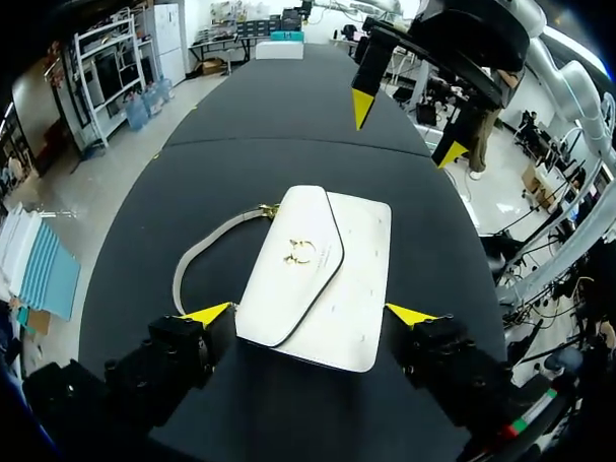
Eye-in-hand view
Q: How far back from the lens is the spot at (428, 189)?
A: About 39.0 cm.
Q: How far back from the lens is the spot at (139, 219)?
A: About 29.6 cm.
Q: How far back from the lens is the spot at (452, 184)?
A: About 41.3 cm.
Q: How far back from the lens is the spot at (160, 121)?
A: About 215.0 cm.
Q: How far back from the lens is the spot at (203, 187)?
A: About 34.5 cm.
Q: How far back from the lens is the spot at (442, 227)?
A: About 33.5 cm.
